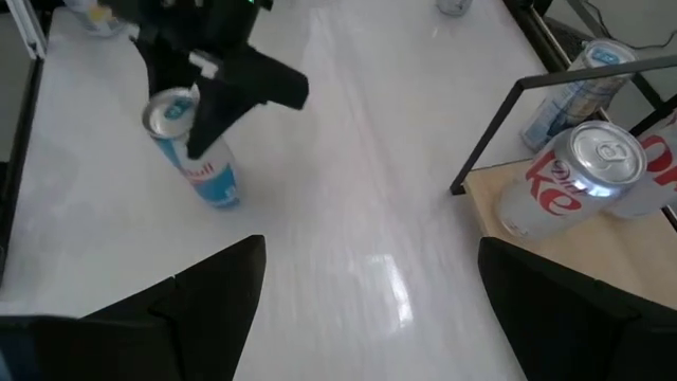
### Determine the distance from the surface at (358, 362) to the surface at (186, 264).
(1) 2.5 centimetres (2) 20.7 centimetres (3) 10.3 centimetres (4) 5.1 centimetres
(2)

### Range to the surface at (102, 39)?
(1) 52.2 centimetres (2) 500.6 centimetres (3) 110.9 centimetres (4) 235.6 centimetres
(1)

### Is the surface at (358, 362) nearer the camera than the surface at (167, 125), or is it the reverse?
(1) the surface at (358, 362) (2) the surface at (167, 125)
(2)

### whats closer to the camera the surface at (177, 77) or the surface at (177, 260)
(1) the surface at (177, 260) (2) the surface at (177, 77)
(2)

